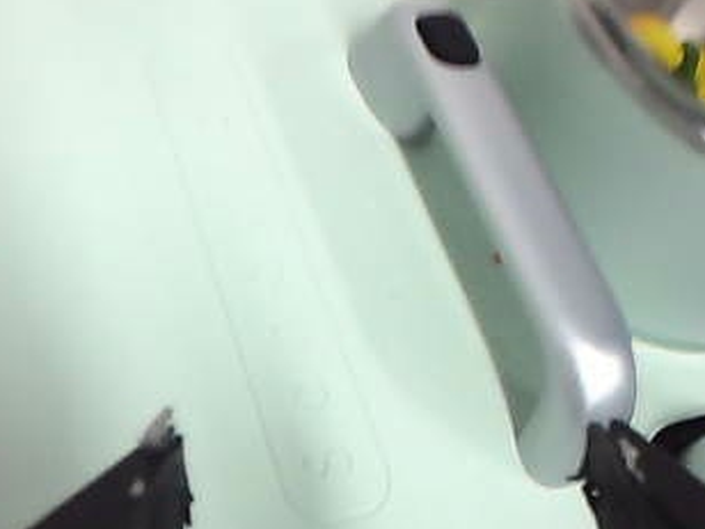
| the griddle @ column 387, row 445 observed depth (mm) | 257 |
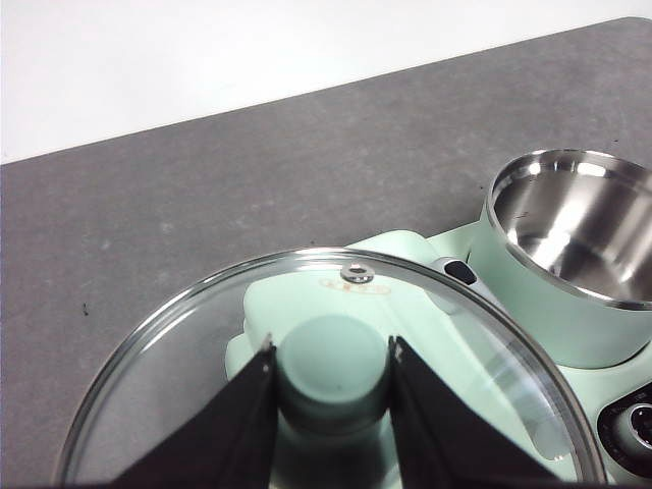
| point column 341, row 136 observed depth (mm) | 642 |
